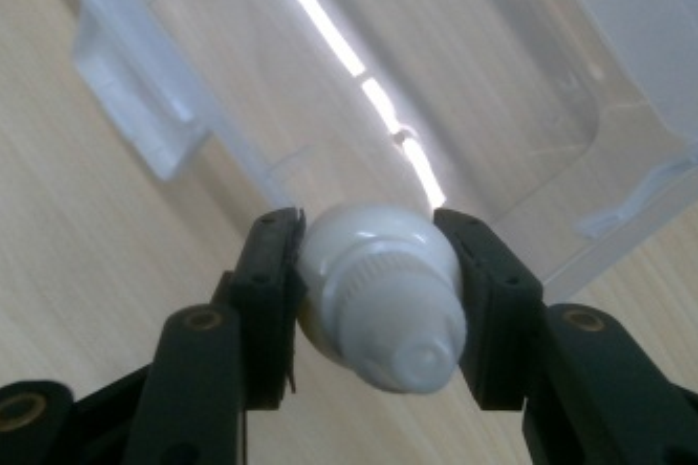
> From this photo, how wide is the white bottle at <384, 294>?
about 0.028 meters
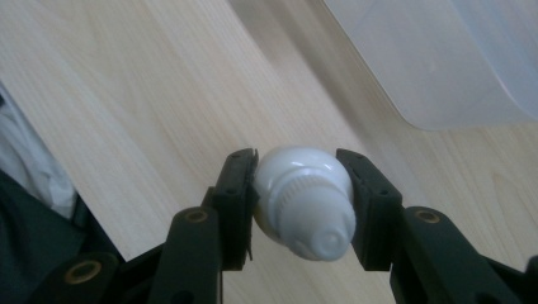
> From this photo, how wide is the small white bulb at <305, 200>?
about 0.027 meters
